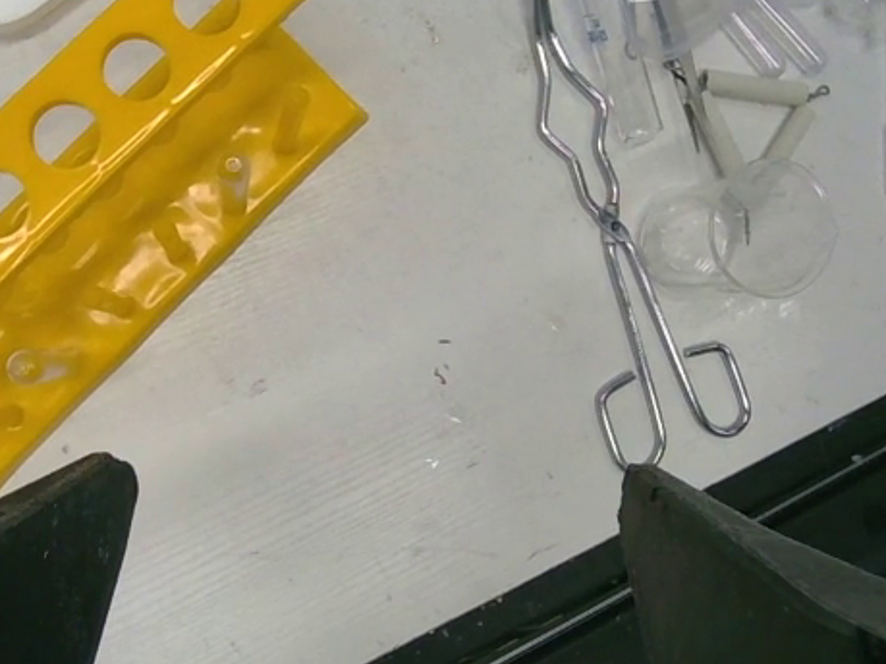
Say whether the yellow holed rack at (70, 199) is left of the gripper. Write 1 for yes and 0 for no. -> 1
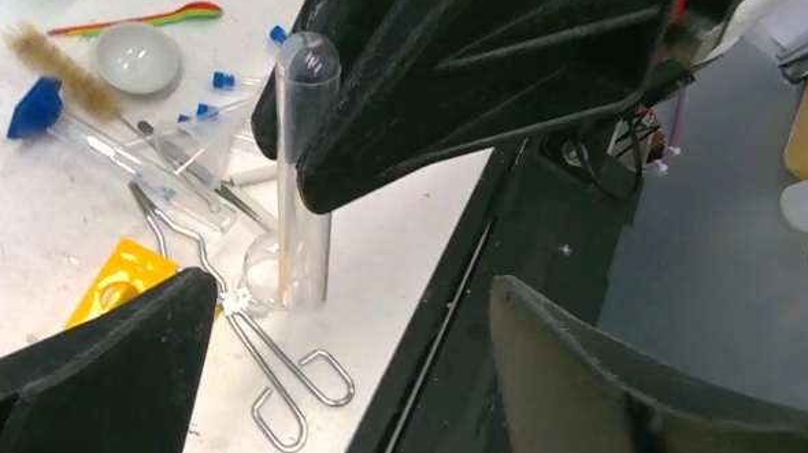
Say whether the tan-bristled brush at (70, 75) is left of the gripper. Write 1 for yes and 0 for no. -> 1
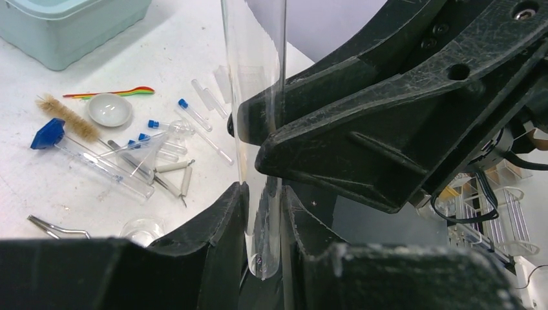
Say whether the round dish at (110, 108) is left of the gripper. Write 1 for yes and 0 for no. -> 1
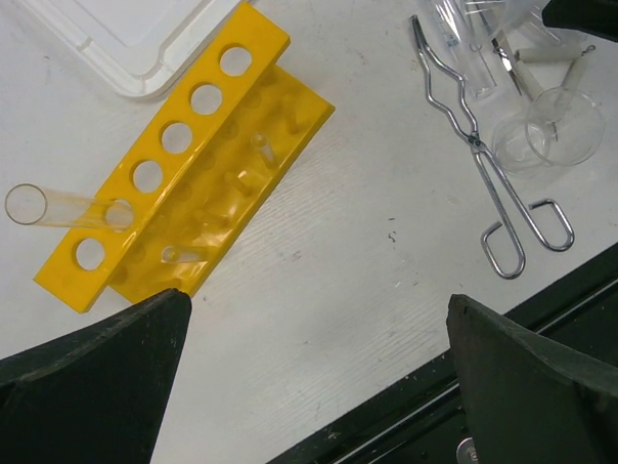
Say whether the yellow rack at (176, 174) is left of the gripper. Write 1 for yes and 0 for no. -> 1
